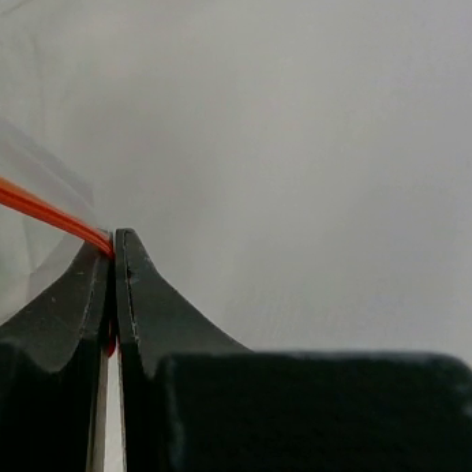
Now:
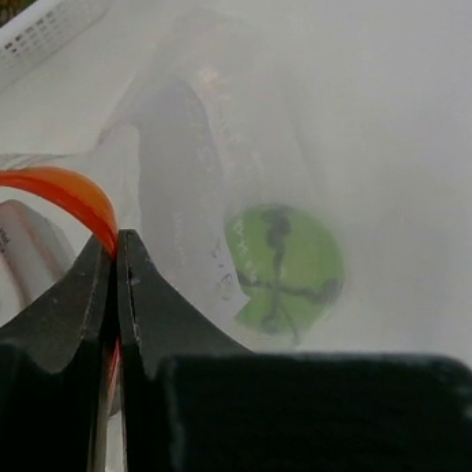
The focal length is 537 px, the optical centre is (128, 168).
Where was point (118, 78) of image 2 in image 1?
out of view
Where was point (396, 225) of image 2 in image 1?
out of view
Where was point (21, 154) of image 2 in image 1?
[112, 37]
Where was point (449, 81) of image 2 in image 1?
out of view
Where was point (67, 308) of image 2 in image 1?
on the gripper
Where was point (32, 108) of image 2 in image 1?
out of view
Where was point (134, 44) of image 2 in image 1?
out of view
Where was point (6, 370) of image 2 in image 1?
on the gripper
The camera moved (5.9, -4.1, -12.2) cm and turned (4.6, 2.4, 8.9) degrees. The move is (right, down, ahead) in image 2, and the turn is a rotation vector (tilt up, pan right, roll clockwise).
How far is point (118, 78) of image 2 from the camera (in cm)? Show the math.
Same point in image 1: out of view, so can't triangulate
Depth by eye: about 49.0 cm
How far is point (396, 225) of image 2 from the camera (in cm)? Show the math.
Same point in image 1: out of view, so can't triangulate
Depth by eye: about 39.7 cm
